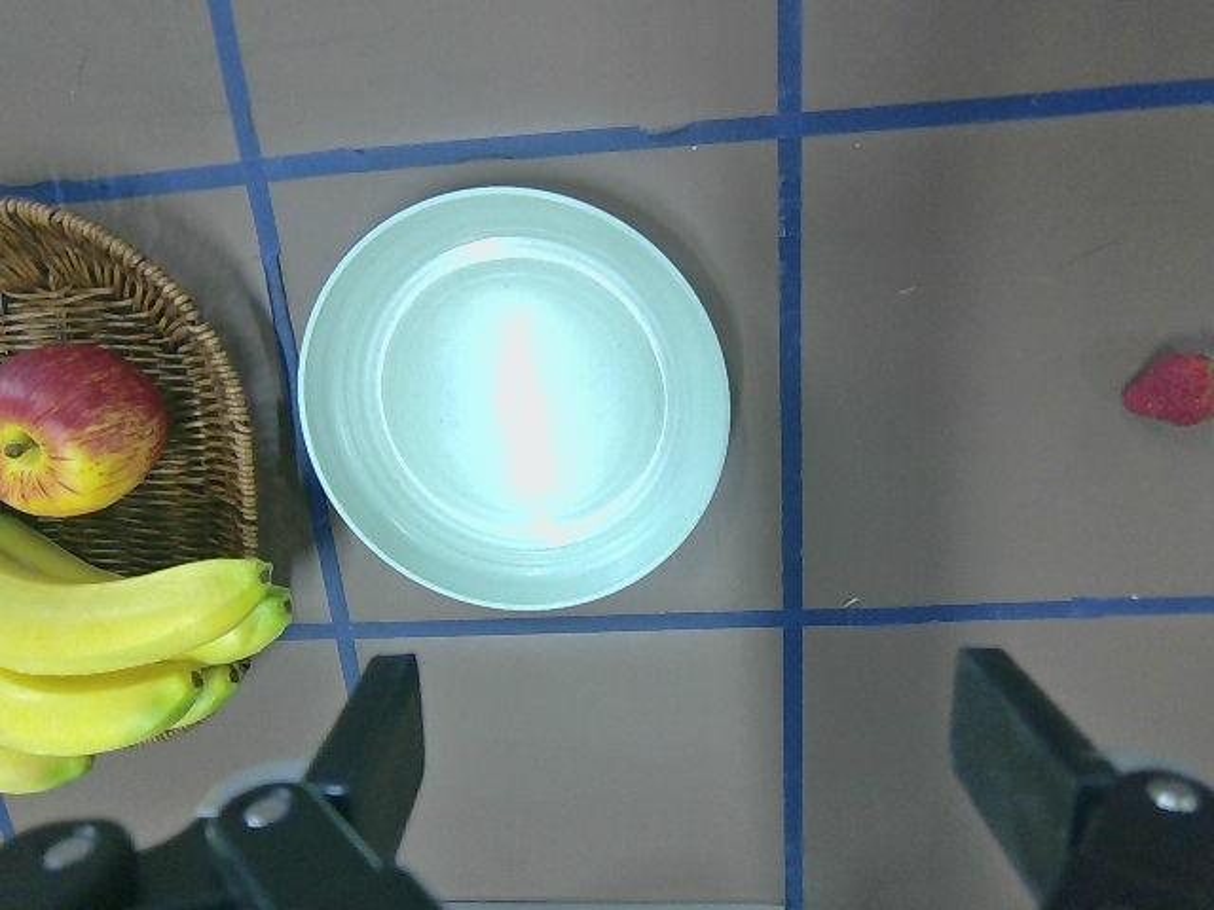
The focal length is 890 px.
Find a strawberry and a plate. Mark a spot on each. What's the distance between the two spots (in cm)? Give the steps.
Strawberry: at (1173, 389), depth ≈ 37.8 cm
Plate: at (516, 383), depth ≈ 41.2 cm
Difference across the image ≈ 28.4 cm
Depth difference = 41.2 - 37.8 = 3.4 cm
Distance = √(difference across the image² + depth difference²) = √(28.4² + 3.4²) = 28.6 cm
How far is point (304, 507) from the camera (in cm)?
45.0
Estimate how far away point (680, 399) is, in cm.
40.3
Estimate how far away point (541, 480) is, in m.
0.427
